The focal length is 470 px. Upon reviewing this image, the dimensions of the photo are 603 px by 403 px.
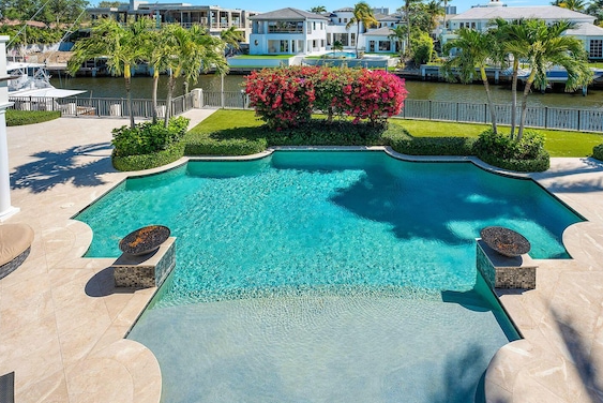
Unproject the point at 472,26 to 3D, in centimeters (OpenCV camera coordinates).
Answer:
(2348, -2397, 6487)

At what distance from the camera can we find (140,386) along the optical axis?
613 cm

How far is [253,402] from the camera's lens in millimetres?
6085

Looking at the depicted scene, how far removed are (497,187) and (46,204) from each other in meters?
13.5

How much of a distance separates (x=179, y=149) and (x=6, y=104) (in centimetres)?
713

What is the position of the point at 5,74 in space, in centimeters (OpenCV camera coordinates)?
(-651, -279, 1066)

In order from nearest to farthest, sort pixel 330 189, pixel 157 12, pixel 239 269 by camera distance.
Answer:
pixel 239 269 < pixel 330 189 < pixel 157 12

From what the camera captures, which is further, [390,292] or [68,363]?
[390,292]

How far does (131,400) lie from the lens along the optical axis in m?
5.89

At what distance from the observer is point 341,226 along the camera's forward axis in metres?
12.1

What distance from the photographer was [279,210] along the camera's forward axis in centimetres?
1321

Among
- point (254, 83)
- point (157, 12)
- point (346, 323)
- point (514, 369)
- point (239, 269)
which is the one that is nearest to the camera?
point (514, 369)

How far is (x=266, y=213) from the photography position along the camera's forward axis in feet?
42.6

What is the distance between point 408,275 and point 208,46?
12.4 meters

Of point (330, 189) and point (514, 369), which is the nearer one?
point (514, 369)

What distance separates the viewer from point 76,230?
1124 cm

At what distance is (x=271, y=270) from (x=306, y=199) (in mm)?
4542

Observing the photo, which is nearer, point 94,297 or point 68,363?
point 68,363

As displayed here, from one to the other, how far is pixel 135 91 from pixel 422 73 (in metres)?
31.0

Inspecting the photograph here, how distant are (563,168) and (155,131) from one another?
46.9 feet

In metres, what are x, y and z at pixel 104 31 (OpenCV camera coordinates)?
(-6.55, -5.64, 16.05)

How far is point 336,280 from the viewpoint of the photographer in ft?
30.8

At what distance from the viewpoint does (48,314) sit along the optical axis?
25.5 feet
